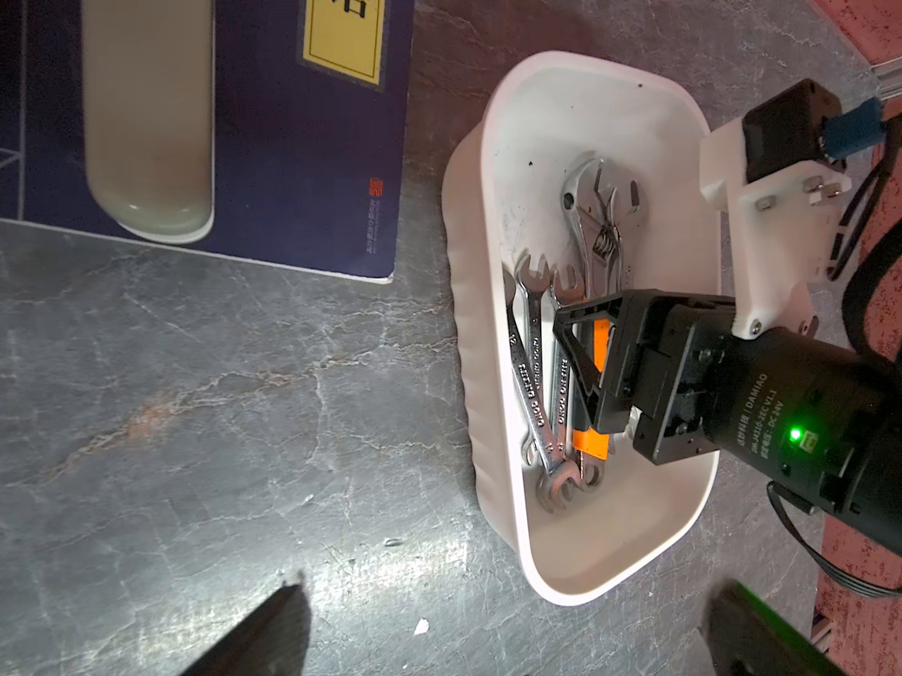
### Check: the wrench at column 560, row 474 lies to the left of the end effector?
nope

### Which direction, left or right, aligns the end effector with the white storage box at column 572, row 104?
right

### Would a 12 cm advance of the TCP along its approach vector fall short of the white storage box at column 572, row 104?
yep

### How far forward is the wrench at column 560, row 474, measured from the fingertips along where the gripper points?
148 mm

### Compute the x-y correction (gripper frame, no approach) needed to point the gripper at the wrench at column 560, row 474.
34 mm to the right, then 91 mm down

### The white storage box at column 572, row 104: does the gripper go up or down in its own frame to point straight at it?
up

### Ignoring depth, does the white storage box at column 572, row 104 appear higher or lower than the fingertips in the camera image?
higher

